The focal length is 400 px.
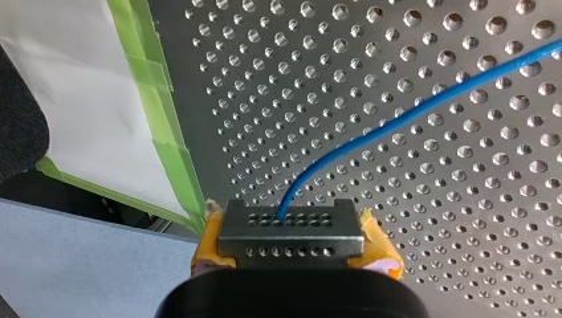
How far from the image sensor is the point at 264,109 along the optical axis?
11.99 inches

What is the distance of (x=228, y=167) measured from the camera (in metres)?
0.37

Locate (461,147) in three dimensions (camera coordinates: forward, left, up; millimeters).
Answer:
(249, -111, 14)

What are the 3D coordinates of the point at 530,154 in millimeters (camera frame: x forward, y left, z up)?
(229, -142, 9)

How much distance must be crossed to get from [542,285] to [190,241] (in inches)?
14.46

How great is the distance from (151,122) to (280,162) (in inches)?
5.43

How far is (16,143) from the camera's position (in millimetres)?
536

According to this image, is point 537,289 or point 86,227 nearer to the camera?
point 537,289

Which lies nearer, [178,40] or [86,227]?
[178,40]

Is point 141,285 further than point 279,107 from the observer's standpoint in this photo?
Yes

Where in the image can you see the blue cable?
(414, 114)

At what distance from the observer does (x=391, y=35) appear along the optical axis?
0.22 metres

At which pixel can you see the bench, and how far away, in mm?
(424,265), 337 mm

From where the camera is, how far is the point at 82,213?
3.046 feet

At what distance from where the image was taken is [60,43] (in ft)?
1.26

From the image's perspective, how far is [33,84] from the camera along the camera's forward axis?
48.4cm

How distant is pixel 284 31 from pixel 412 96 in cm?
8.9

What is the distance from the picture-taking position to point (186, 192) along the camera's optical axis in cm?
44.4

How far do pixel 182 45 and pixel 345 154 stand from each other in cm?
14.6
